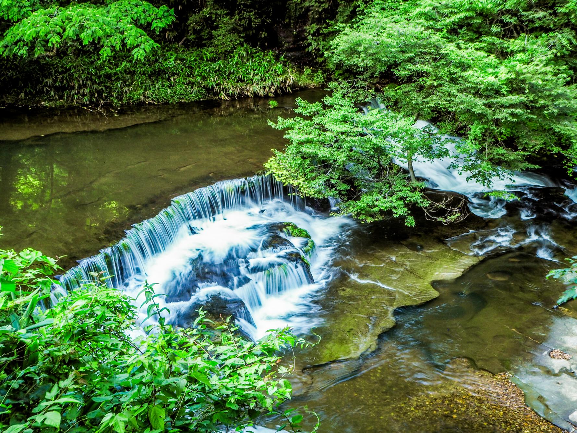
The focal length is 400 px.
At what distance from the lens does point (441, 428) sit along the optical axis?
455 centimetres

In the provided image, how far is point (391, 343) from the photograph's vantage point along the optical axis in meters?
6.27

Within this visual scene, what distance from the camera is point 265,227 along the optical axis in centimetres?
898

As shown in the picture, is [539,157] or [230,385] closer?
[230,385]

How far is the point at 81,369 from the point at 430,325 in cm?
595

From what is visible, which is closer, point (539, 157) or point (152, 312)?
point (152, 312)

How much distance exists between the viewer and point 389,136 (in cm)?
838

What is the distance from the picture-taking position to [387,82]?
613 inches

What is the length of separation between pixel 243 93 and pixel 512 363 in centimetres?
1265

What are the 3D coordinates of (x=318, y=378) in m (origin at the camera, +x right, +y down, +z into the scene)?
(0.41, 2.24, 5.50)

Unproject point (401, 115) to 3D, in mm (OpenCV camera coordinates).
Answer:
(2525, -2268, 8875)

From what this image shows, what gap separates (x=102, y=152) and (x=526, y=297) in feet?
33.3

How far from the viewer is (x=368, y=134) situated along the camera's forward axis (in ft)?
27.5

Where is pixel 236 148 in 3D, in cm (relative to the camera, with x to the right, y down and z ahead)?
(-144, -190, 1104)

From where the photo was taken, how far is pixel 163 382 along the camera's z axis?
1.80m

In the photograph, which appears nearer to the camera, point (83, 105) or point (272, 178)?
point (272, 178)

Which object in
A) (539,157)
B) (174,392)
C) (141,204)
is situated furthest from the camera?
(539,157)

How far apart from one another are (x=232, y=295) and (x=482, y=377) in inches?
162

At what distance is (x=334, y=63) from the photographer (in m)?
14.9

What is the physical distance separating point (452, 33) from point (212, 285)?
32.9 ft

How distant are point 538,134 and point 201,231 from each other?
8.18 meters

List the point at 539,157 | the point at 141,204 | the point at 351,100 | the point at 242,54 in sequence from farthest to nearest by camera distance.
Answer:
the point at 242,54 > the point at 539,157 > the point at 351,100 > the point at 141,204

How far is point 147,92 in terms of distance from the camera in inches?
547
